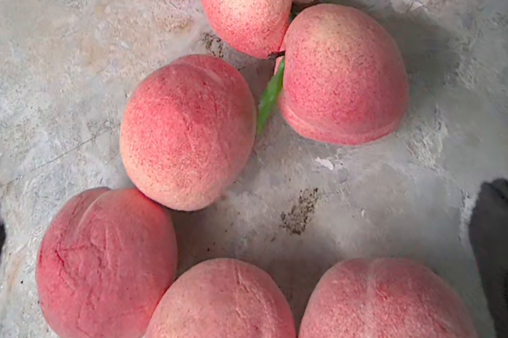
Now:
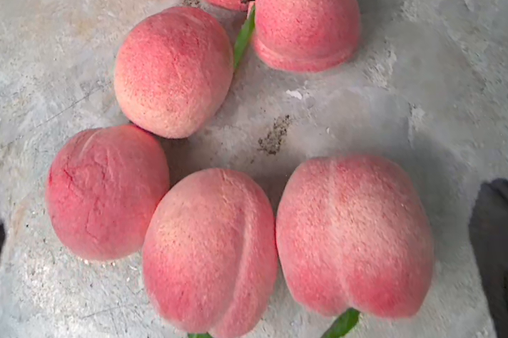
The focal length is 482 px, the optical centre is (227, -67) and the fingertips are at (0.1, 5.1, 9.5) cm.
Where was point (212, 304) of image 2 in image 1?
out of view
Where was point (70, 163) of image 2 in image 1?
[64, 243]
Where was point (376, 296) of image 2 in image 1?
out of view
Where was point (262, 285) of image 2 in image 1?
out of view
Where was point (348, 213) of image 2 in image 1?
out of view
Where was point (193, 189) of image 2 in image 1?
[202, 292]
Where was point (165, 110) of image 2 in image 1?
[174, 185]
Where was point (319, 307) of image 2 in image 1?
out of view
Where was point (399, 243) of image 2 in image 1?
out of view
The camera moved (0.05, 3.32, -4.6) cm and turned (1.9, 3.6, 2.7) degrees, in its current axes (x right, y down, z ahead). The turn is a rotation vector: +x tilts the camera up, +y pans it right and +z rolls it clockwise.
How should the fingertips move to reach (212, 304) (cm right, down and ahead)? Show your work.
Match in image 1: out of view, so can't triangulate
Estimated depth ≈ 23.8 cm
Right of the camera ≈ -0.8 cm
Down from the camera ≈ 17.1 cm
Offset = (right, down, depth) - fingertips = (-0.8, 17.1, 23.8) - (0.1, 5.1, 9.5) = (-0.9, 12.0, 14.3) cm
Would the fingertips close on that exact spot? no
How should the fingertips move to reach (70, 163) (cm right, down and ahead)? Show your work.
Match in image 1: (64, 243)
Lens distortion: small
Corrected for the turn = (64, 243) rotated by (-1.9, -3.6, -2.7) degrees = (41, 282)
Shift in y = 282 - 163 = 119 px
Pixels from centre = 282 - (-67) = 349 px
Depth = (focal length * move down - pixels from centre * move ahead) / shift = (482 * 3.32 - 349 * (-4.6)) / 119 = (1600.24 - (-1605.4)) / 119 = 3205.64 / 119 = 26.9 cm
Right of the camera ≈ -8.8 cm
Down from the camera ≈ 12.1 cm
Offset = (right, down, depth) - fingertips = (-8.8, 12.1, 26.9) - (0.1, 5.1, 9.5) = (-8.9, 7.0, 17.4) cm
Would the fingertips close on that exact spot? no
